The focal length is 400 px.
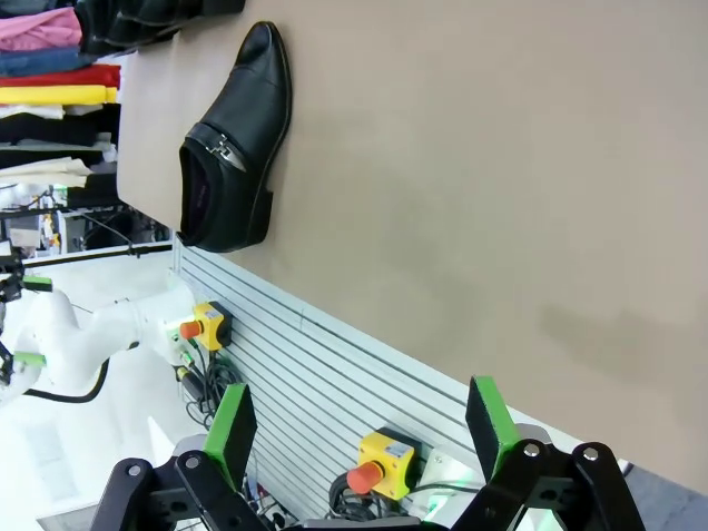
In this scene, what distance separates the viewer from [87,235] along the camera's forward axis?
300.3 cm

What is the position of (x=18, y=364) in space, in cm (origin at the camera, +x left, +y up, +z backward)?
(36.9, -10.6, -32.4)

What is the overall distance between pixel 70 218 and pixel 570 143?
353.7 cm

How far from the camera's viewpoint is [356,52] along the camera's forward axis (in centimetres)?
35.7

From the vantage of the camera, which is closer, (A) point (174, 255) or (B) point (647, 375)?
(B) point (647, 375)

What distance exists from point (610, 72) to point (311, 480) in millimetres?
816

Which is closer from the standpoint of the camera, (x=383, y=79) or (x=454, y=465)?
(x=383, y=79)

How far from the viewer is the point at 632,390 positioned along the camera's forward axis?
0.23m

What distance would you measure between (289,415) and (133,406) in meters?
0.71

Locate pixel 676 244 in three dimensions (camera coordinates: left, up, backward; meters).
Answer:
(-0.211, 0.015, -0.205)

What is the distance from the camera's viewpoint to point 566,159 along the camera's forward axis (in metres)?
0.25

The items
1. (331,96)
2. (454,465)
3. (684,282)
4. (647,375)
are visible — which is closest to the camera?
(684,282)

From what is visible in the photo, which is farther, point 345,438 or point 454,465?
point 345,438

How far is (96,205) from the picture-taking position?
2573 millimetres

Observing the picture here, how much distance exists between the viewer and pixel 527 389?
0.954 ft

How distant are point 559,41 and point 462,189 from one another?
0.14 metres

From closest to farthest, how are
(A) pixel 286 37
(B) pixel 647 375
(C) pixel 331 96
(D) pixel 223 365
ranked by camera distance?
1. (B) pixel 647 375
2. (C) pixel 331 96
3. (A) pixel 286 37
4. (D) pixel 223 365

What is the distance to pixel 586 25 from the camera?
0.22m

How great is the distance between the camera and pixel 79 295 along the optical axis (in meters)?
1.02

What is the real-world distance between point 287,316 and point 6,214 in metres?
3.02

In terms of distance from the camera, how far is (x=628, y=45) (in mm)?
201

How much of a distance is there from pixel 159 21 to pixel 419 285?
0.46 metres

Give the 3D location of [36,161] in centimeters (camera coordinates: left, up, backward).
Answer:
(148.1, 49.3, -142.6)
